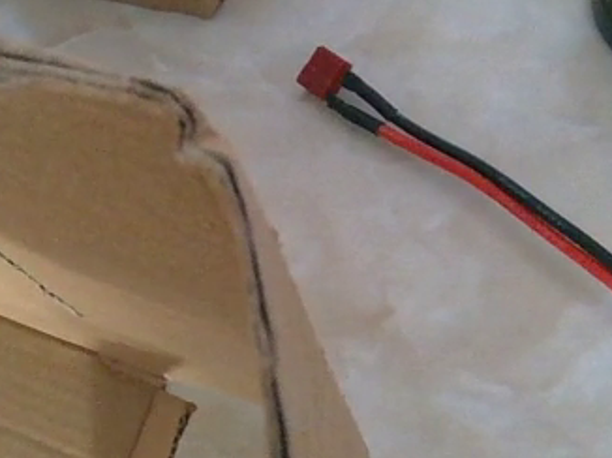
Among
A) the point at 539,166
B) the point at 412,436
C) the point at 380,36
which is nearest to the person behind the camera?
the point at 412,436

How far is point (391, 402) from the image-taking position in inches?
7.46

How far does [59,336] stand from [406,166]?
10.8 centimetres

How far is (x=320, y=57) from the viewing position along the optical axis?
0.217m

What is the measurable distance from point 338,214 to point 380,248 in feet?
0.051

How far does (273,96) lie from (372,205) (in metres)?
0.048

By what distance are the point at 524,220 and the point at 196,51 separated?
0.380 ft

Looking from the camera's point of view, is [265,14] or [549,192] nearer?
[549,192]

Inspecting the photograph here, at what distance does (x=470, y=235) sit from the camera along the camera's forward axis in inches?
7.96

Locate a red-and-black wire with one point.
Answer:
(532, 213)

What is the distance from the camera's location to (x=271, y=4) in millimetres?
238

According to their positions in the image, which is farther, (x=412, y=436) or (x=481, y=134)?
(x=481, y=134)

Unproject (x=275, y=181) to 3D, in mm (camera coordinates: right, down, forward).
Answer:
(-9, -14, 216)

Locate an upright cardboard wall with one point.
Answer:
[44,203]

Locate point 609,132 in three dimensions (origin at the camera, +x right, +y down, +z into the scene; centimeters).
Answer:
(8.5, -2.7, 20.7)

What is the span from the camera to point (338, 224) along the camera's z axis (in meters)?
0.209

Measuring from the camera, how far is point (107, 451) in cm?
19.2

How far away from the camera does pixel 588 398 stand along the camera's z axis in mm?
183

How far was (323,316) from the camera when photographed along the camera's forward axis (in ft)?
0.654
